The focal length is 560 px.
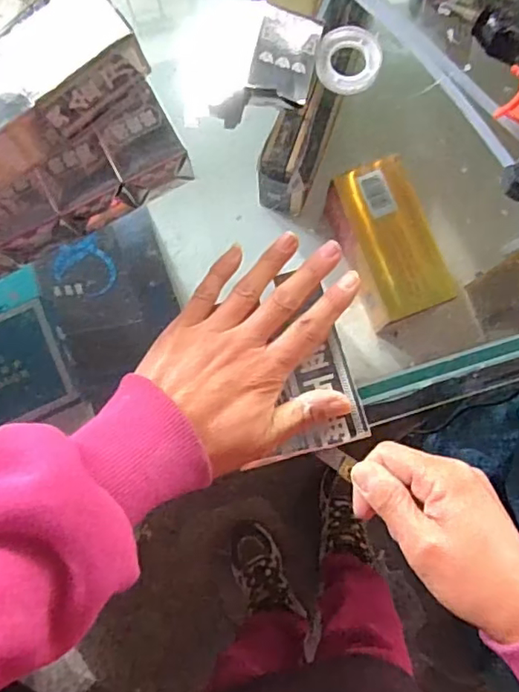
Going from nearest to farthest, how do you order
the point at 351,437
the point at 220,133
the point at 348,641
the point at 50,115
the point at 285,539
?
the point at 50,115 < the point at 351,437 < the point at 220,133 < the point at 348,641 < the point at 285,539

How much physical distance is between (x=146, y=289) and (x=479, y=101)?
33.8cm

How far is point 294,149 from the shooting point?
20.50 inches

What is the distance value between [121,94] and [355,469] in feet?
0.848

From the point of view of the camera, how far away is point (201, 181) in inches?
23.53

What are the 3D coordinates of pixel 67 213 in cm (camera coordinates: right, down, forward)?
(-11.2, -7.7, 32.6)

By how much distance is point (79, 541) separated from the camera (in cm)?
25.0

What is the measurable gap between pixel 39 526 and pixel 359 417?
0.188 m

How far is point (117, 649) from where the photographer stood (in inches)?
43.78

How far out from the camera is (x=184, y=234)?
604 mm

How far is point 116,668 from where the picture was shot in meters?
1.107

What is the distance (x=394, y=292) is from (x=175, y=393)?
0.255 m

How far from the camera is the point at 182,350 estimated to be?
33.3 centimetres

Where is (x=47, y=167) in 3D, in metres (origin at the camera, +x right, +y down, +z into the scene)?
(-0.125, -0.106, 0.328)

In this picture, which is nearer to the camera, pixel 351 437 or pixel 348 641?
pixel 351 437

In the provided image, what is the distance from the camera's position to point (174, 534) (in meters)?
1.121

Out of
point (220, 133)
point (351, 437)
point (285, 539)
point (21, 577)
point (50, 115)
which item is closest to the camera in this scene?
point (21, 577)

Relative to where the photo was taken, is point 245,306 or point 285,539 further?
point 285,539

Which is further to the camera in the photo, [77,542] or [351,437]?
[351,437]

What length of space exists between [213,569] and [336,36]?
991 mm

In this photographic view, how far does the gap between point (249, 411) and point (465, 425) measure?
0.865 m

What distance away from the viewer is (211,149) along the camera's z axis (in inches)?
23.29

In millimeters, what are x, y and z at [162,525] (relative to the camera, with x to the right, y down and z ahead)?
(-192, 354, 1124)
